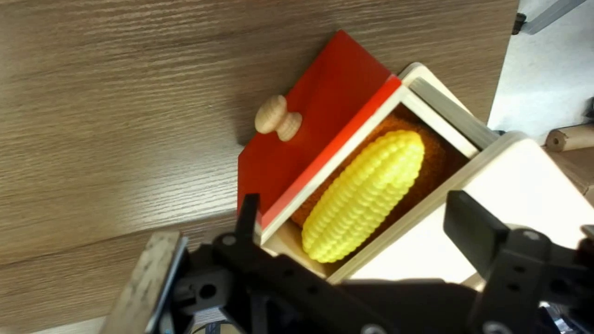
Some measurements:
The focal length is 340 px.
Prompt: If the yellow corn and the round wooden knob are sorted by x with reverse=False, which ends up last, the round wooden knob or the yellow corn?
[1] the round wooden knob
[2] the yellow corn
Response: 2

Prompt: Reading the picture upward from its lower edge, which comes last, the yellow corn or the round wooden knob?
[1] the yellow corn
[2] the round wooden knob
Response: 2

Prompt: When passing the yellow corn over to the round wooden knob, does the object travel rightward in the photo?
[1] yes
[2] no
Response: 2

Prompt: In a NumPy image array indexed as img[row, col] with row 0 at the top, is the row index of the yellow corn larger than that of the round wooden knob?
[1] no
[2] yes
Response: 2

